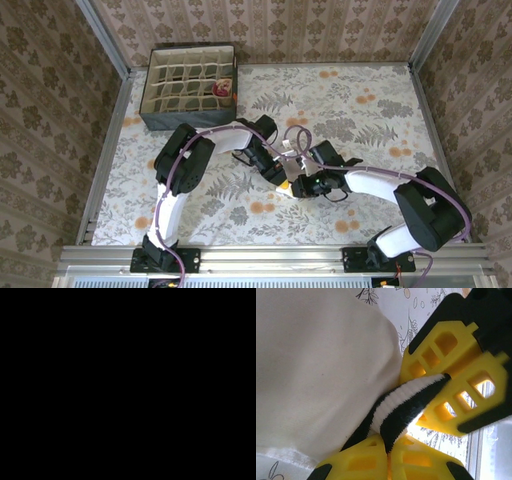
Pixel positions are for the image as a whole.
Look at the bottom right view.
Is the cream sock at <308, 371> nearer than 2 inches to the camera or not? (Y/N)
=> N.
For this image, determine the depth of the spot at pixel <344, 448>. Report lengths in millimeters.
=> Approx. 98 millimeters.
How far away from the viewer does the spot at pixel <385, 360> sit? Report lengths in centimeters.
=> Approx. 12 centimeters.
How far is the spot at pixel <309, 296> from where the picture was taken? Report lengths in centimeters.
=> Approx. 9 centimeters.
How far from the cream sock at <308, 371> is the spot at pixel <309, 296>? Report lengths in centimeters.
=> Approx. 4 centimeters.
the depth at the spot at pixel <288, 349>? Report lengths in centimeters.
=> Approx. 8 centimeters.
